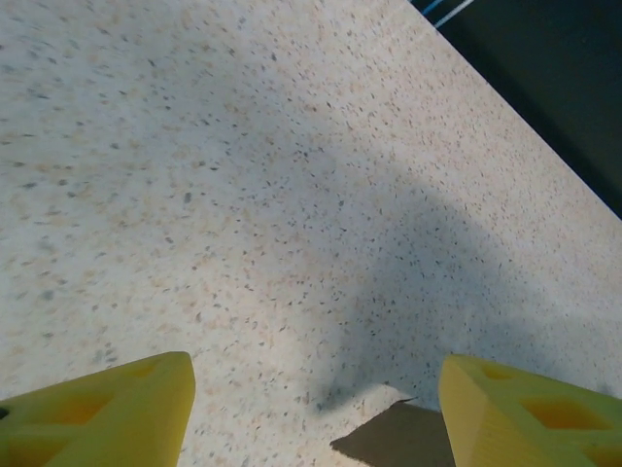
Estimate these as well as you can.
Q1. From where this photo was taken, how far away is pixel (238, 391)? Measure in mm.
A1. Maybe 180 mm.

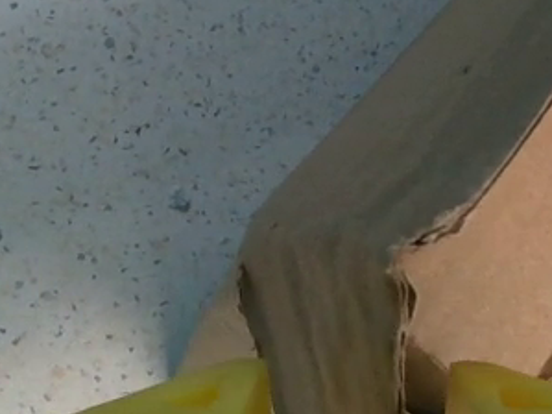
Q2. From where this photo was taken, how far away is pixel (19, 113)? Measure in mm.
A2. Maybe 275 mm.

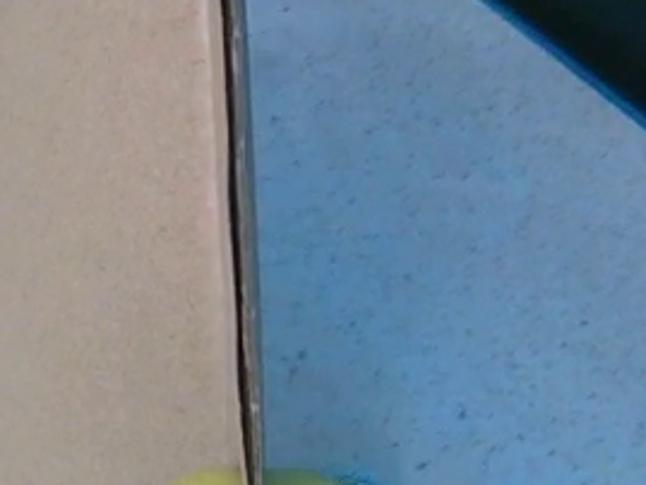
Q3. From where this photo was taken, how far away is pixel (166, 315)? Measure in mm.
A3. Maybe 136 mm.

